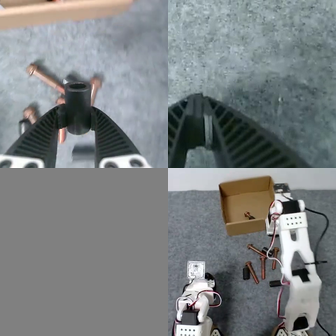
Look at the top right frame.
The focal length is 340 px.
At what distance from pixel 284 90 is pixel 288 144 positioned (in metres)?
0.028

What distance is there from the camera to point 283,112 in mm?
181

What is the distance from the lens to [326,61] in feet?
0.632

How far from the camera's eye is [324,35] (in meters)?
0.198

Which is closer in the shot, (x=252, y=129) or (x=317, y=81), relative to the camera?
(x=252, y=129)

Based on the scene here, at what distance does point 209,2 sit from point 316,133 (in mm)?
96

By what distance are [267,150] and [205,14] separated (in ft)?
0.381

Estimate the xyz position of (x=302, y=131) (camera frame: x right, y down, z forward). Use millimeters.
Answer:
(25, 24, 178)

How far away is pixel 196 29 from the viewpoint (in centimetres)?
19.3

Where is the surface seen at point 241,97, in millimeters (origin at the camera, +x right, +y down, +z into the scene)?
(-5, 7, 181)

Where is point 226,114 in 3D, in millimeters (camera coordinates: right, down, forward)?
(-9, 11, 120)

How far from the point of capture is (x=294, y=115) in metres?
0.181

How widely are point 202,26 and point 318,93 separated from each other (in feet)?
0.244

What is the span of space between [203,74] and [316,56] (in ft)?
0.211

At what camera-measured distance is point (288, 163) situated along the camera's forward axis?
96 mm

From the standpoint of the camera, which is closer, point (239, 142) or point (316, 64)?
point (239, 142)

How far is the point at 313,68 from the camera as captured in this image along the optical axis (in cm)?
19.0

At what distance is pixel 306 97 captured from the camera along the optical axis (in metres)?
0.185

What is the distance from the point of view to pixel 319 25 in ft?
0.657

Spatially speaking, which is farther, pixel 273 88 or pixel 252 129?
pixel 273 88

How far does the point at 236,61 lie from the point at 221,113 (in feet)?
0.223
